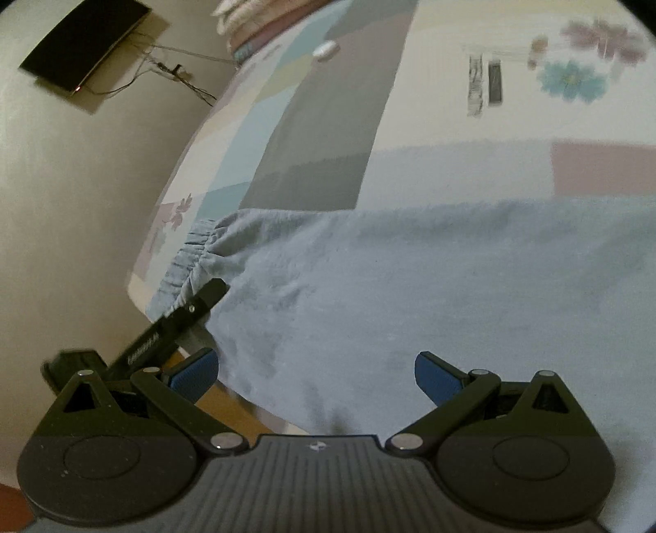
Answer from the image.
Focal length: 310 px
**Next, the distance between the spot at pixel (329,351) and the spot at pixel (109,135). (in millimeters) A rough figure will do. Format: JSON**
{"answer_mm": 1622}

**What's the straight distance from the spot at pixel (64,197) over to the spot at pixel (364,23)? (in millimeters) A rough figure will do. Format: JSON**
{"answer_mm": 1459}

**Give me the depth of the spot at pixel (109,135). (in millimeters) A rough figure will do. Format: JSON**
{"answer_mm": 1151}

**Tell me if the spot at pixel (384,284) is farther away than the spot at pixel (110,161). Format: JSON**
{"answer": false}

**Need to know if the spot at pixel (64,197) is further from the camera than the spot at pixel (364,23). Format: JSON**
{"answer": true}

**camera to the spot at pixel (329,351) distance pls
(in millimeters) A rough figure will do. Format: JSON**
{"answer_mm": 237}

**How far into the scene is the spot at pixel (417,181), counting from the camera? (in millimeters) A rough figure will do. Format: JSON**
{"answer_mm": 238}

